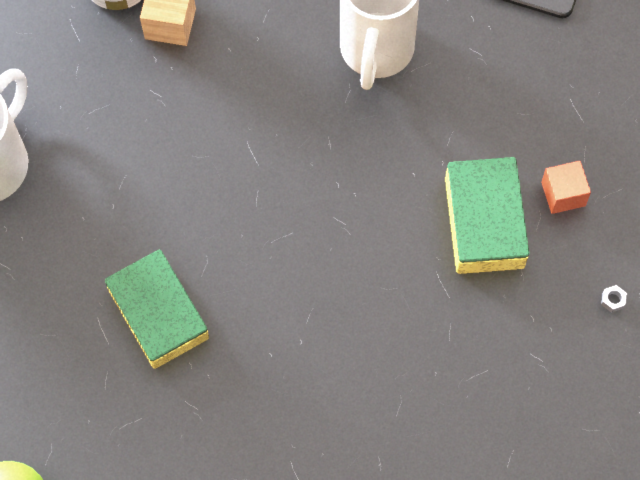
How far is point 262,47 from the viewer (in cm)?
146.2

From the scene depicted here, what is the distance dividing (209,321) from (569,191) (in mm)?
336

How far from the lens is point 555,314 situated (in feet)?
4.479

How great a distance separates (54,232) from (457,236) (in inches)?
14.15

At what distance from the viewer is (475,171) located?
1377 millimetres

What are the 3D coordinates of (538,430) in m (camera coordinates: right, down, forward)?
(0.186, 0.162, 1.328)

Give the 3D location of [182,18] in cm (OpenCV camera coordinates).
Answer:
(-12.6, -20.3, 142.8)

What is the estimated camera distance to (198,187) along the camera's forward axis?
141.2 centimetres

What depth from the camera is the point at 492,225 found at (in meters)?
1.358

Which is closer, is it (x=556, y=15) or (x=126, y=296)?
(x=126, y=296)

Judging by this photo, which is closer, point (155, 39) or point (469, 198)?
point (469, 198)

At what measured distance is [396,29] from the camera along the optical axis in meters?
1.370

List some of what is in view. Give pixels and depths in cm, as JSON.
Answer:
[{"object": "cube", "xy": [566, 187], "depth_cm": 137.4}, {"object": "block", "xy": [168, 20], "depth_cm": 142.8}]

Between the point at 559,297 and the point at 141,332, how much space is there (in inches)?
14.40

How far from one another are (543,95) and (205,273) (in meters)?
0.353

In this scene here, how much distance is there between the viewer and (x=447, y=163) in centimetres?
141.8

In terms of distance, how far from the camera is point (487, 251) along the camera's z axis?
1350 mm
